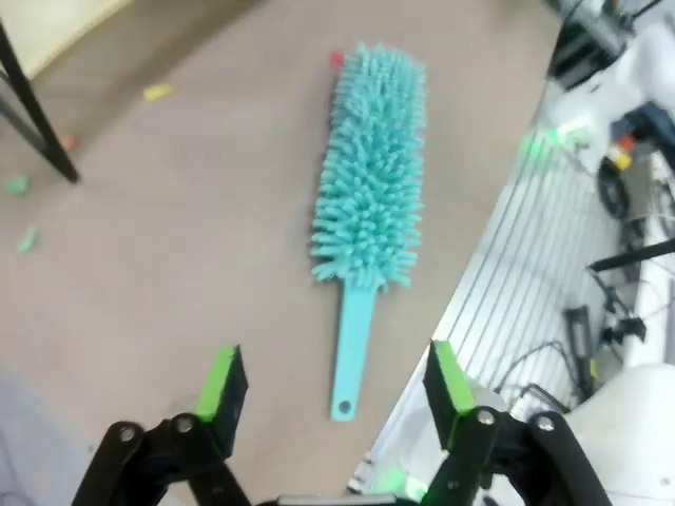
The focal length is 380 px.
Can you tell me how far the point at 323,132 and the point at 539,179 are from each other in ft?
1.865

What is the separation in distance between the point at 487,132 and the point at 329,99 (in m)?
0.248

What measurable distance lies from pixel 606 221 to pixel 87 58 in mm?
1120

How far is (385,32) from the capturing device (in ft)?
1.589

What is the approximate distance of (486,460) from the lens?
79mm

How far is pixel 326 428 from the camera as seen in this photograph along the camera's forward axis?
0.355 metres

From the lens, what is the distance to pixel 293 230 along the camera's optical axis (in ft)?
1.260

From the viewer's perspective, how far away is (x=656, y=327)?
688 millimetres

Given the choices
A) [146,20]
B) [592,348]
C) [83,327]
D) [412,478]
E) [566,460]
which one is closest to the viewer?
[566,460]

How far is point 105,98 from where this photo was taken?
0.333m

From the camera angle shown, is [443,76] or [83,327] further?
[443,76]

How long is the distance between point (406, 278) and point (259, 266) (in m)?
0.156

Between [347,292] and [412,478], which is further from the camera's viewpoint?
[412,478]

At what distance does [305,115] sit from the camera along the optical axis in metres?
0.413

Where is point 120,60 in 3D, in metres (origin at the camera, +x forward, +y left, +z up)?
(0.344, 0.248, 0.226)

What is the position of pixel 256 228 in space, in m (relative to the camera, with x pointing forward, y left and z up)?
(0.371, 0.081, 0.030)

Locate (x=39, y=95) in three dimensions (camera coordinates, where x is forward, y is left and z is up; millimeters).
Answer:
(305, 335, 183)

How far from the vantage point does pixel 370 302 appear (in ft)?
1.258

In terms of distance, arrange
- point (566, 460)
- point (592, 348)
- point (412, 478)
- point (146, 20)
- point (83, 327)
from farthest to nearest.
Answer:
1. point (592, 348)
2. point (412, 478)
3. point (146, 20)
4. point (83, 327)
5. point (566, 460)

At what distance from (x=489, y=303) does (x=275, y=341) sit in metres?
0.430

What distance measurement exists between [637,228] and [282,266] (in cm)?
98.0

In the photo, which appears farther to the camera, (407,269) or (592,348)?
(592,348)

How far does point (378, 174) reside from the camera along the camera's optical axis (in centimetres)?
39.2
